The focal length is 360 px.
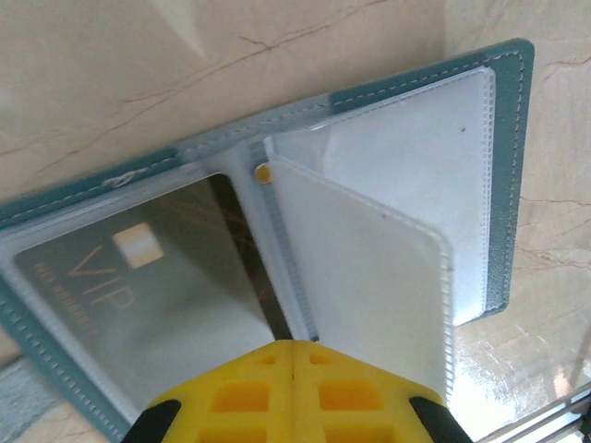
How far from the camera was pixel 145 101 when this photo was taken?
0.284ft

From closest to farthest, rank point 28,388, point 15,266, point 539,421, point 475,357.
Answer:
point 15,266
point 28,388
point 475,357
point 539,421

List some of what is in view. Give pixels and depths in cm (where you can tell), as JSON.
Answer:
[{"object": "open card holder", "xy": [510, 185]}, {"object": "desk", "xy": [138, 74], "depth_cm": 8.4}]

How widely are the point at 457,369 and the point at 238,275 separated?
0.148 metres

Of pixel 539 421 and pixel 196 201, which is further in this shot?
pixel 539 421

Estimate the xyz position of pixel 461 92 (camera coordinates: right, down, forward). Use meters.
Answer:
(0.050, -0.038, 0.105)

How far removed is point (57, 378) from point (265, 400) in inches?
2.77

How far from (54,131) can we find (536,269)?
0.206 m

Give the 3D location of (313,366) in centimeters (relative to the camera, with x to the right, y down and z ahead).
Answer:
(0.5, 3.0, 7.4)

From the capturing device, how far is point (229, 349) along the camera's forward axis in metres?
0.115

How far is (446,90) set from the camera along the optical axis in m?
0.104

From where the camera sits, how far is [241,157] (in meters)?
0.096

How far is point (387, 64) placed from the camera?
10.5 centimetres

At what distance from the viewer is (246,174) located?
0.098 metres

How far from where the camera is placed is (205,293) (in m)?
0.105

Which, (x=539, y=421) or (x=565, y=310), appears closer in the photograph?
(x=565, y=310)

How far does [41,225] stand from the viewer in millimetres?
85

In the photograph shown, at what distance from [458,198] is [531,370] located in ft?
0.564
